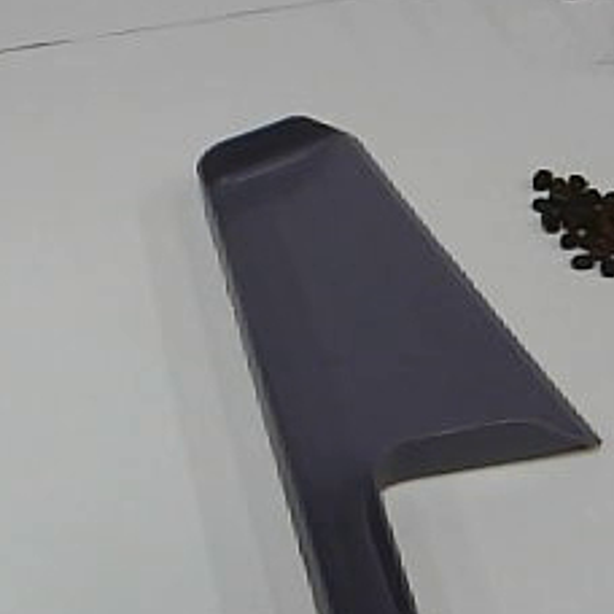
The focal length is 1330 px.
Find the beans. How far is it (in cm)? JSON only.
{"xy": [593, 227], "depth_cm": 54.7}
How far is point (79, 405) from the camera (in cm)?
50.2
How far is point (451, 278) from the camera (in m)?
0.528
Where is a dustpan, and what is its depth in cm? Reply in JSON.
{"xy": [386, 370], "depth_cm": 49.6}
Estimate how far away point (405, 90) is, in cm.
62.5
